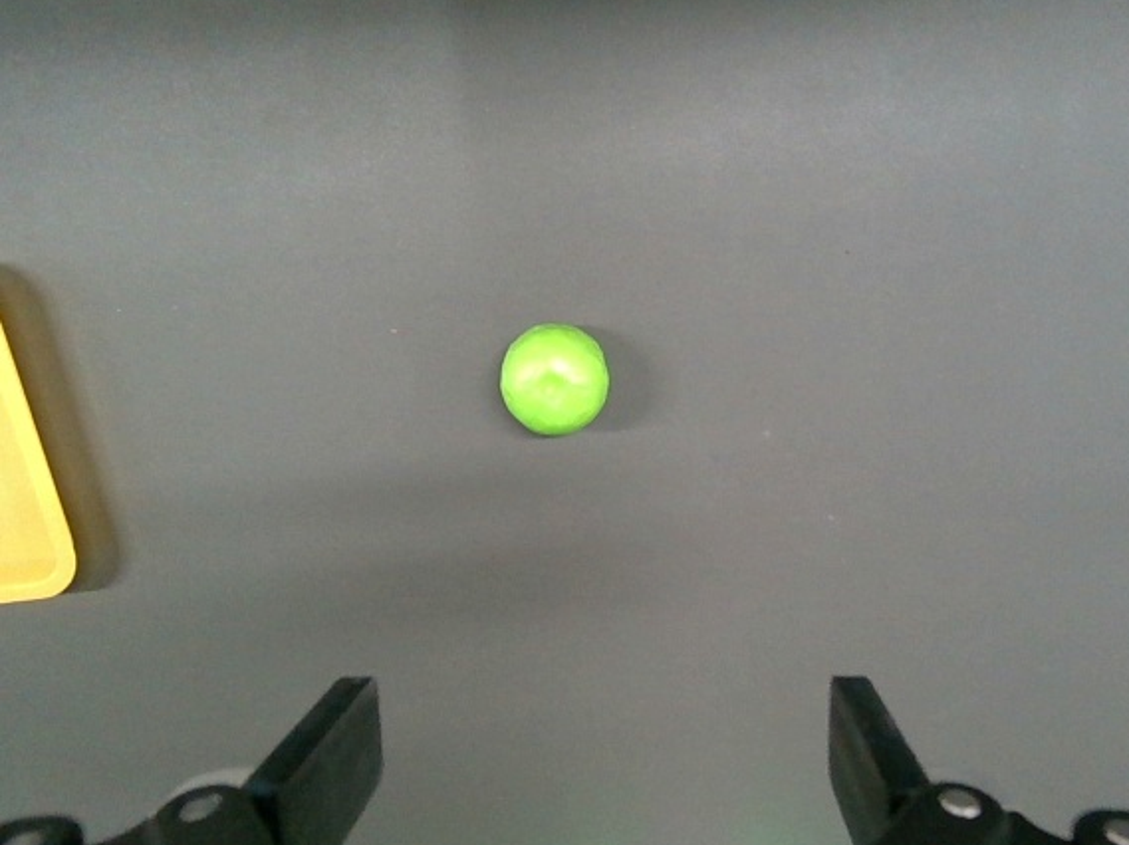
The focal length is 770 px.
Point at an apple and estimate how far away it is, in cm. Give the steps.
Position in the image: (554, 379)
Edges: (554, 324), (554, 435)
Size in the image = 435 - 324 = 111 px
True size: about 7.6 cm
Depth = focal length * true size / size in the image = 770 * 7.6 / 111 = 52.7 cm
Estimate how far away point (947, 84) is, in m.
0.530
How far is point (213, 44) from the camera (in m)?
0.524
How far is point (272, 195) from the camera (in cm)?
54.9
